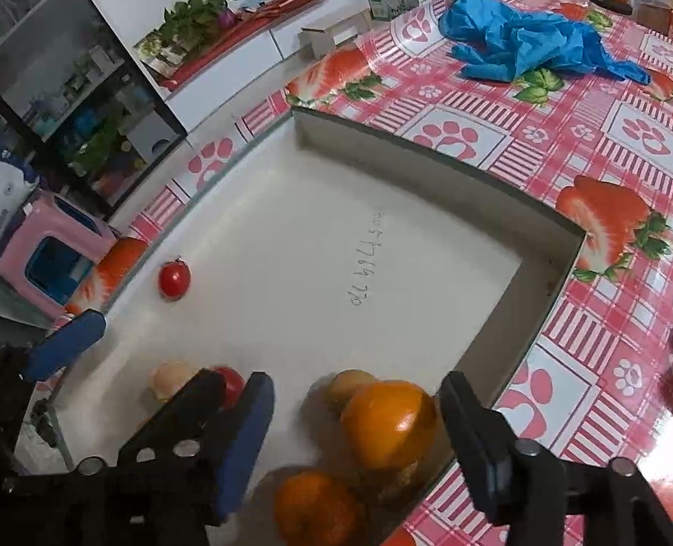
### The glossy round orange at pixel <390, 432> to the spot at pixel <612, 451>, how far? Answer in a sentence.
Going straight from the glossy round orange at pixel <390, 432> to the spot at pixel <612, 451> covers 116 millimetres.

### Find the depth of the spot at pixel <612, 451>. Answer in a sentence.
The camera is separated from the spot at pixel <612, 451> by 110 millimetres.

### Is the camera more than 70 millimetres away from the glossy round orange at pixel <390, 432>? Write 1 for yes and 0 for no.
1

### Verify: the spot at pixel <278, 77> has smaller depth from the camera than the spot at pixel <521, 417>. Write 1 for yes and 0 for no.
0

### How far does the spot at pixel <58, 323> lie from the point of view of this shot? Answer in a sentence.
The distance from the camera to the spot at pixel <58, 323> is 211 millimetres.

